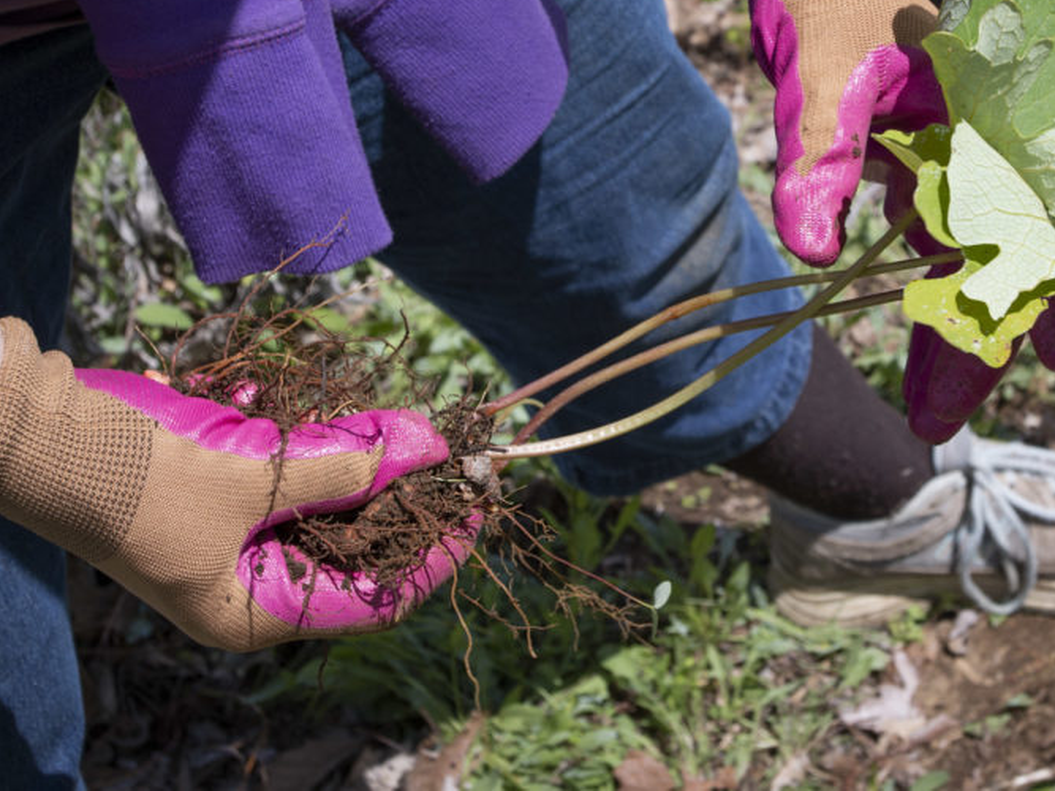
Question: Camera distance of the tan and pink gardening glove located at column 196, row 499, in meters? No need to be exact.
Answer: Around 0.75 meters

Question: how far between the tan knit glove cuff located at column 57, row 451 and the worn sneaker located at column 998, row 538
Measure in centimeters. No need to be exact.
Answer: Around 65 centimeters

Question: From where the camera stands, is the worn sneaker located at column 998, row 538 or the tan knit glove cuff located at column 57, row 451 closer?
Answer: The tan knit glove cuff

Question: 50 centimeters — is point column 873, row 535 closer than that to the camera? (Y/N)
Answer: N

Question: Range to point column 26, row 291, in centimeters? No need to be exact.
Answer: Around 85 centimeters

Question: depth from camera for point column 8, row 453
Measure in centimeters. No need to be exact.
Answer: Around 69 centimeters

